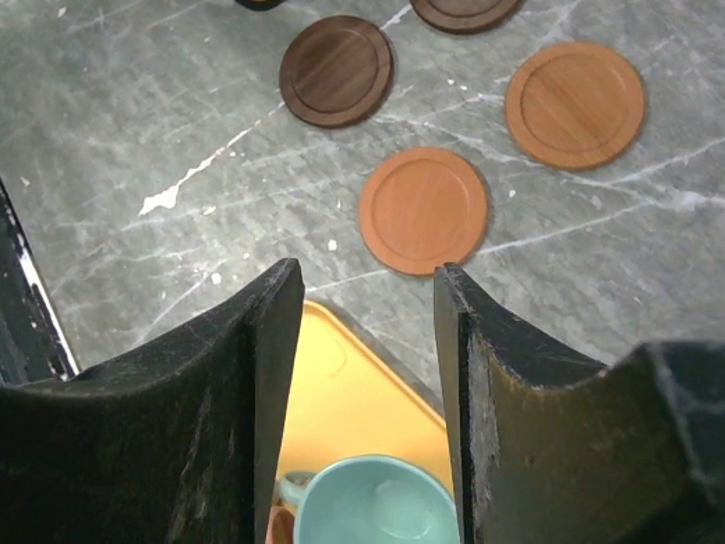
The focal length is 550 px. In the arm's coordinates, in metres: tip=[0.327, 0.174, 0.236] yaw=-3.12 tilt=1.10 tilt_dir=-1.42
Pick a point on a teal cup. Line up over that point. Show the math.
Teal cup: at (367, 498)
Where the gripper would land: (467, 297)
Offset right in the picture ~ -0.063 m
Offset up in the picture ~ -0.126 m
Picture right, in the arm's axes = (cos(yaw), sin(yaw)) = (cos(-3.12), sin(-3.12)) = (-1.000, -0.022)
Picture up, in the arm's axes = (-sin(yaw), cos(yaw)) = (0.022, -1.000)
Move = offset right * picture right + offset up * picture up = -0.063 * (-1.000, -0.022) + (-0.126) * (0.022, -1.000) = (0.060, 0.127) m
New position = tip + move = (0.327, 0.174) + (0.060, 0.127) = (0.387, 0.301) m
Distance to move = sqrt(0.060**2 + 0.127**2) = 0.140 m
Already lined up (within 0.02 m)? 0.140 >= 0.02, so no
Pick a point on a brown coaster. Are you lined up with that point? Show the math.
Brown coaster: at (575, 101)
Where the gripper would land: (467, 297)
Offset right in the picture ~ 0.076 m
Offset up in the picture ~ 0.129 m
Picture right, in the arm's axes = (cos(yaw), sin(yaw)) = (cos(-3.12), sin(-3.12)) = (-1.000, -0.022)
Picture up, in the arm's axes = (-sin(yaw), cos(yaw)) = (0.022, -1.000)
Move = offset right * picture right + offset up * picture up = 0.076 * (-1.000, -0.022) + 0.129 * (0.022, -1.000) = (-0.073, -0.131) m
New position = tip + move = (0.327, 0.174) + (-0.073, -0.131) = (0.254, 0.043) m
Distance to move = sqrt((-0.073)**2 + (-0.131)**2) = 0.150 m
Lined up (within 0.02 m)? 0.150 >= 0.02, so no
